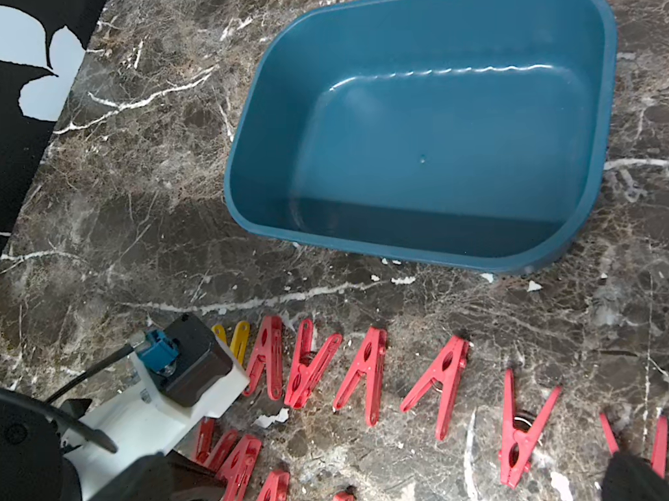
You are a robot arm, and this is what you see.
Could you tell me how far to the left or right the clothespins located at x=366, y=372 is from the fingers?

For the clothespins located at x=366, y=372: 1.3 centimeters to the left.

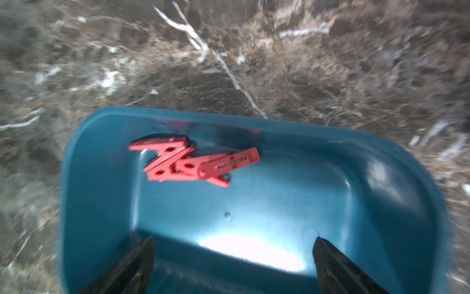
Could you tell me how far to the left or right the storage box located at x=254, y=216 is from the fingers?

For the storage box located at x=254, y=216: 2.0 centimeters to the right.

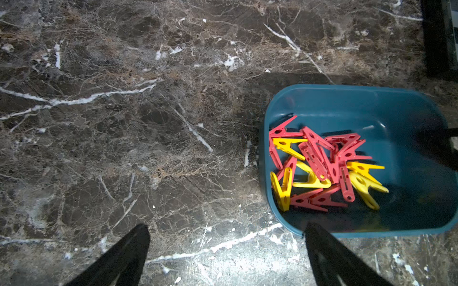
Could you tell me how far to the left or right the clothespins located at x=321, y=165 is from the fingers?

For the clothespins located at x=321, y=165: 14.3 centimeters to the right.

